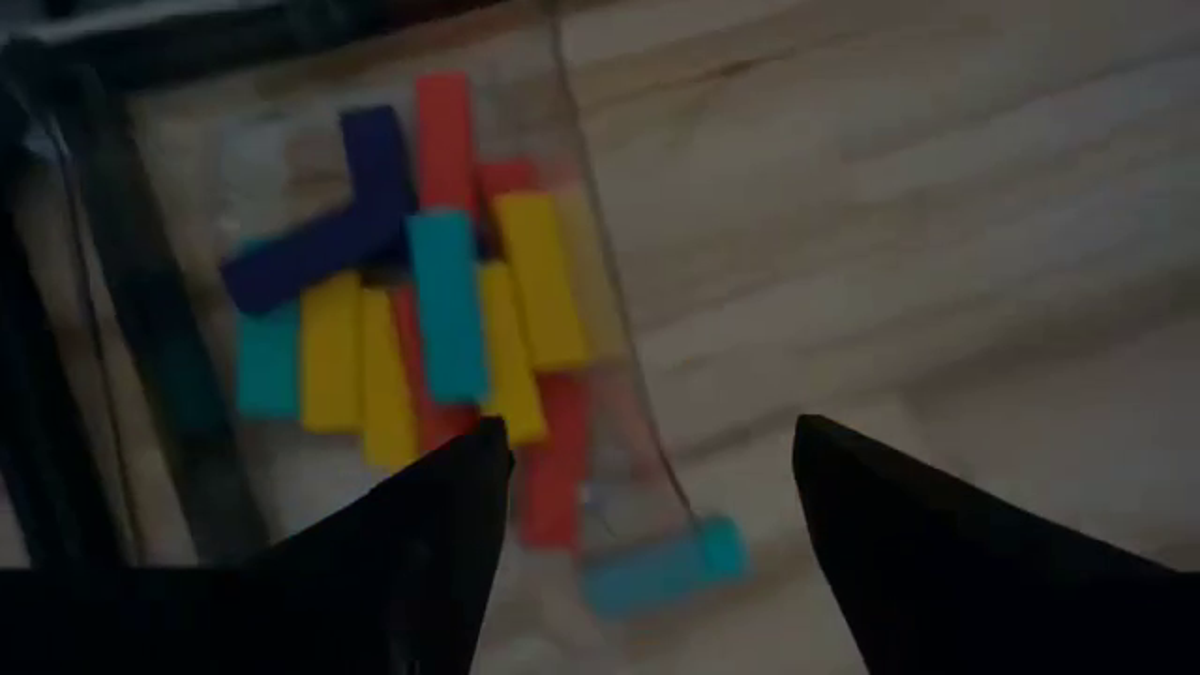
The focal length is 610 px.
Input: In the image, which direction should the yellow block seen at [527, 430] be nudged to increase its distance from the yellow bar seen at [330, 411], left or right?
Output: Right
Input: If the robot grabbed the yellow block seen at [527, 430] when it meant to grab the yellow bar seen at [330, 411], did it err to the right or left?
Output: Right
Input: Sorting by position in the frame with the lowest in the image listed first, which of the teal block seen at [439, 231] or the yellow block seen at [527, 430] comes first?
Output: The yellow block
